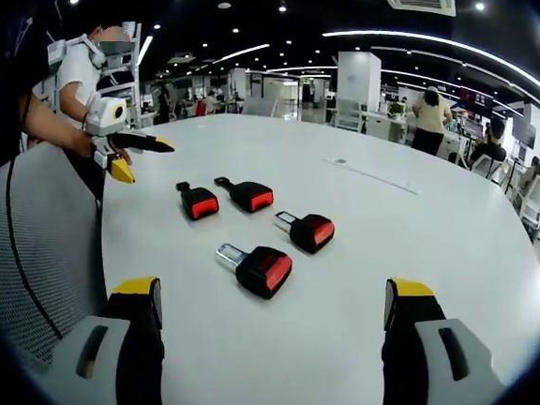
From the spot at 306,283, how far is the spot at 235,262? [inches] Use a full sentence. From the spot at 306,283 to the spot at 235,262 it is 3 in.
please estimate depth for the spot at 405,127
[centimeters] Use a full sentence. In this image, the depth of the spot at 405,127 is roughly 270 cm.
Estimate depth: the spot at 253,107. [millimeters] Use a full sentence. Relative to the camera, the spot at 253,107 sits at a depth of 1761 mm.
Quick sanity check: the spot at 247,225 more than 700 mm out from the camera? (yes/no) no
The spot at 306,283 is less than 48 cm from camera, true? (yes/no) yes
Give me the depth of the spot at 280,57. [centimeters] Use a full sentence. Along the camera's viewing axis, the spot at 280,57 is 560 cm out.
